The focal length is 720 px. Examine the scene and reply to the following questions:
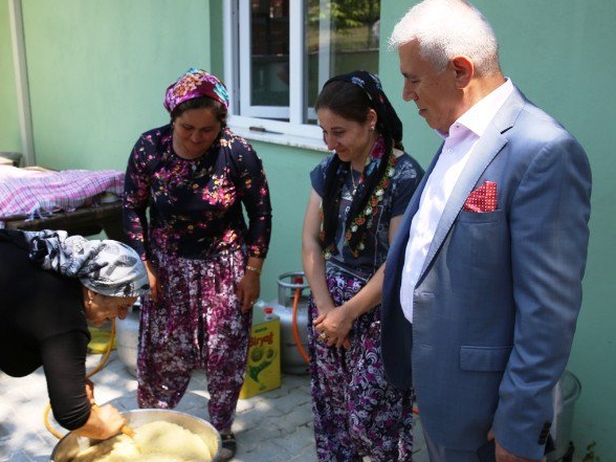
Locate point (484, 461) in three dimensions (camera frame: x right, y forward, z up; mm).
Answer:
(507, 2100, -664)

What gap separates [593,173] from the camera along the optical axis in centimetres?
332

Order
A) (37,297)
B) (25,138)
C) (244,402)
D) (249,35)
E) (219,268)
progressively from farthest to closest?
(25,138) → (249,35) → (244,402) → (219,268) → (37,297)

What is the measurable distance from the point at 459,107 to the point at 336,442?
70.4 inches

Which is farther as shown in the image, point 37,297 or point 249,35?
point 249,35

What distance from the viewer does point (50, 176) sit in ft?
18.4

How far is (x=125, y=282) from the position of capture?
2338mm

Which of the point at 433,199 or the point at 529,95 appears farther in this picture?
the point at 529,95

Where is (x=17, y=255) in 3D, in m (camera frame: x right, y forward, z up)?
(-0.96, 2.35, -0.08)

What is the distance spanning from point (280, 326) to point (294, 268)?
807 mm

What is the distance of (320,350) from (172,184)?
1.01 meters

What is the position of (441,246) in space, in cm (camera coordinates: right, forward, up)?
(36, 196, -4)

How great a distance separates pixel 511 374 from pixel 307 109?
3454 millimetres

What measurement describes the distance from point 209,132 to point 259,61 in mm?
2356

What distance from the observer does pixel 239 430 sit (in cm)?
395

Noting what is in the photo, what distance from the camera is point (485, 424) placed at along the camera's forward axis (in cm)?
202

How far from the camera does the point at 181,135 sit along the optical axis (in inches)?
126

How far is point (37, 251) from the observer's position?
2327mm

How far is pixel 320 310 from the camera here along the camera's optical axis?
297 centimetres

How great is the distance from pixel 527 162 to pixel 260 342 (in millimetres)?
2740

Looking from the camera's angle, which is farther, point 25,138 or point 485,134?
point 25,138

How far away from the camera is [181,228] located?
3.38 metres

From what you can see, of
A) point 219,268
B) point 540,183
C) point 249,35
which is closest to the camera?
point 540,183
